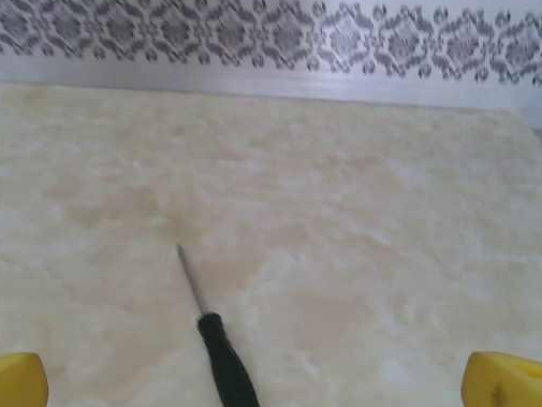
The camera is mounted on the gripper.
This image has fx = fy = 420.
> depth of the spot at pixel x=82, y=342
248 millimetres.
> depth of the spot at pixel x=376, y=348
256 millimetres.
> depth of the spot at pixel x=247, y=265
300 millimetres.
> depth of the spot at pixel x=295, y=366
244 millimetres.
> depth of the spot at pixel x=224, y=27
445 millimetres.
